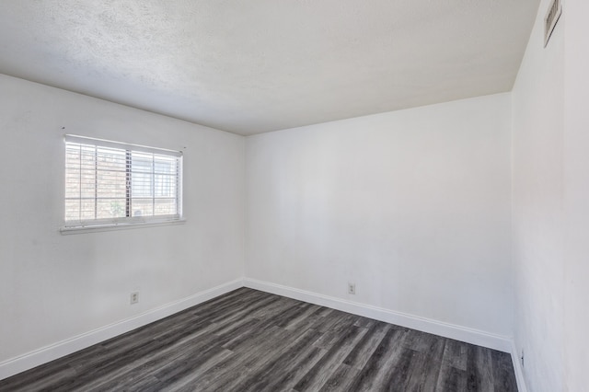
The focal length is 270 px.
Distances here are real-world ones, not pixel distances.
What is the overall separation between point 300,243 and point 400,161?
1.72 metres

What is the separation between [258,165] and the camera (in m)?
4.24

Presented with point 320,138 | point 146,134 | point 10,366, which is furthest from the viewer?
point 320,138

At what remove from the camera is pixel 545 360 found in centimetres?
133

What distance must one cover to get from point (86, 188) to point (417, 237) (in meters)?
3.38

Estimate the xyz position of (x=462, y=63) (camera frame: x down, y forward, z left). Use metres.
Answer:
(-0.97, 1.99, -1.23)

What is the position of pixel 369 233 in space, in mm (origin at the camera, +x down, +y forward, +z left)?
(444, 3229, -894)

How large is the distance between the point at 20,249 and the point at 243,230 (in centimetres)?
258

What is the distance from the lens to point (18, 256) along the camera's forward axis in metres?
2.21

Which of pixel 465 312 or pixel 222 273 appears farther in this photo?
pixel 222 273

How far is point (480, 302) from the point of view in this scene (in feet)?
8.54

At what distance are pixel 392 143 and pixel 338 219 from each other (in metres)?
1.13

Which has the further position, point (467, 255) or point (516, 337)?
point (467, 255)

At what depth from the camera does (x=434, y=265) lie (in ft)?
9.30

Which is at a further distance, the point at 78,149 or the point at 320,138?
the point at 320,138

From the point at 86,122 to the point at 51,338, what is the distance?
1.96 metres

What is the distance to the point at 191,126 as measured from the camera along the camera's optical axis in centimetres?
356

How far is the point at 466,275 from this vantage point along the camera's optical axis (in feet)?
8.79

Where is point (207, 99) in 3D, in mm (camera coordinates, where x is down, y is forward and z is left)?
(-959, 2699, 867)

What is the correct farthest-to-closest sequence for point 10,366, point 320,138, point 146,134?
point 320,138, point 146,134, point 10,366

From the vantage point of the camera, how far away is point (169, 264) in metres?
3.30

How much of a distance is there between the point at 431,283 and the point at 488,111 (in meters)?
1.80

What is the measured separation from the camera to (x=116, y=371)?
7.33ft
